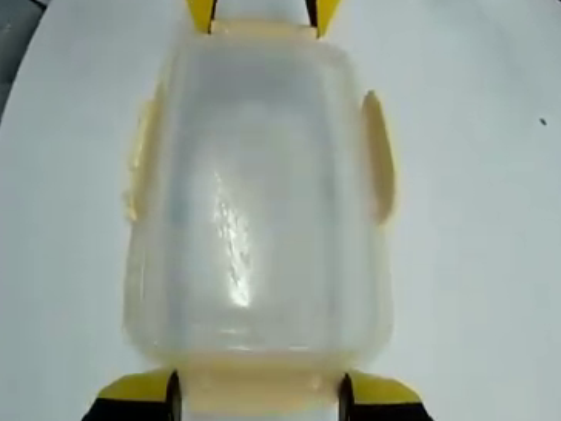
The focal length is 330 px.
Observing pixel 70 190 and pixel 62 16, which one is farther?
pixel 62 16

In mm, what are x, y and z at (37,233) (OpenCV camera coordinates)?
(-177, 14, 191)

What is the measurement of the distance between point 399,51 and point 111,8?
306mm

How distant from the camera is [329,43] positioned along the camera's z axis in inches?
10.71

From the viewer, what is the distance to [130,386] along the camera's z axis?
8.2 cm

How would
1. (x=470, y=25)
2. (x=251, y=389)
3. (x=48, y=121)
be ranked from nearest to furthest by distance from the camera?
(x=251, y=389) → (x=48, y=121) → (x=470, y=25)

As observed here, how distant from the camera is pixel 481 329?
0.206m

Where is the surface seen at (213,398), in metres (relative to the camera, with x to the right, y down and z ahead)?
(-0.024, 0.070, 0.105)

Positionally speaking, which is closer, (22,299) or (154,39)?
(22,299)

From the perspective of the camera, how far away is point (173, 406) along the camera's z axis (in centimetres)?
7.8

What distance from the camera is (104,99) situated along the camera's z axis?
23.2 centimetres

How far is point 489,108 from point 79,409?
444 mm

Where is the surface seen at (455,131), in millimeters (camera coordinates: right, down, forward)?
(159, -72, 260)

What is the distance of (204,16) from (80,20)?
22.3 centimetres

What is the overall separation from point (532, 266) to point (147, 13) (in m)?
0.442

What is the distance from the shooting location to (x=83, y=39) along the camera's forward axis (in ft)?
0.832

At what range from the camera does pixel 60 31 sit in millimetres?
257

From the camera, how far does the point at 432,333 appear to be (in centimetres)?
20.2

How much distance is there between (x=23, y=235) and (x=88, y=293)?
75 mm

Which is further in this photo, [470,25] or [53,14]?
[470,25]

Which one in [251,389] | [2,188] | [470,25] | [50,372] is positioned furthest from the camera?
[470,25]

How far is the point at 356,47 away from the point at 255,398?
0.967ft

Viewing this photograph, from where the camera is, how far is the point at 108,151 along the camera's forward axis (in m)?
0.217
